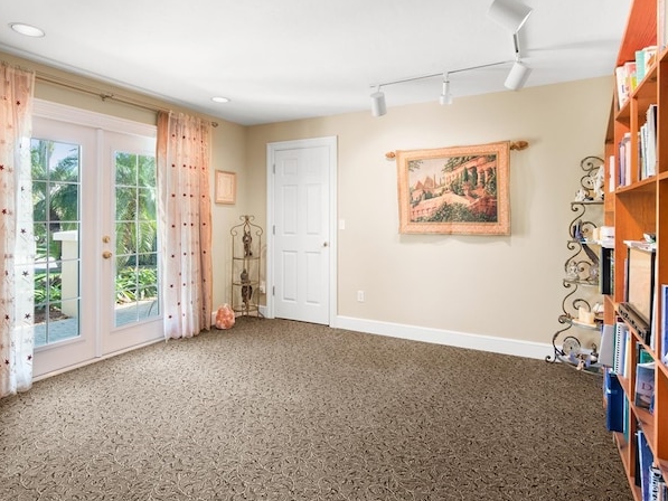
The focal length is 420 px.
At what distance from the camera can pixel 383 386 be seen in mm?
3048

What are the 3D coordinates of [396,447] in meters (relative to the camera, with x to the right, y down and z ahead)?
(0.34, 1.06, 2.21)

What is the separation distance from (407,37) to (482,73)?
3.10ft

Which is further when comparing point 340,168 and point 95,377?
point 340,168

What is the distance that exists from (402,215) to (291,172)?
1535mm

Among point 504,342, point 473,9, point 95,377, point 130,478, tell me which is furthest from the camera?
point 504,342

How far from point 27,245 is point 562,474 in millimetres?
3608

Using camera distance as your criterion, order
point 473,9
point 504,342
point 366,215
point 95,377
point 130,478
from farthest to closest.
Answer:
point 366,215 > point 504,342 > point 95,377 > point 473,9 > point 130,478

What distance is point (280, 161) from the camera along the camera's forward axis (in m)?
5.10

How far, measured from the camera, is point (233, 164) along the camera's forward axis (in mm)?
5178

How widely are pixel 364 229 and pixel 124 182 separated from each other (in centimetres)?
239

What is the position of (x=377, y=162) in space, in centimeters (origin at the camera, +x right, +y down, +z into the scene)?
(47, -94, 447)

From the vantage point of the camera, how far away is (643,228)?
2.08 metres

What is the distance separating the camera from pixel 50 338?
334cm

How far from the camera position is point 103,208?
3.67 m

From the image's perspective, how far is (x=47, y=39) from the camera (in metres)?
2.83

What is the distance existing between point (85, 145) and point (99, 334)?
63.5 inches

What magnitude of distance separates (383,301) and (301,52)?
2.58 metres

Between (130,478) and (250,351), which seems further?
(250,351)

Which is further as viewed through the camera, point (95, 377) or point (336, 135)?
point (336, 135)

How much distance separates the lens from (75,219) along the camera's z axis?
348 cm

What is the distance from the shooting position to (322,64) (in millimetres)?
3200

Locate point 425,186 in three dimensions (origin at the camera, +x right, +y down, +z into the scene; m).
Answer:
(0.92, -0.64, 4.16)
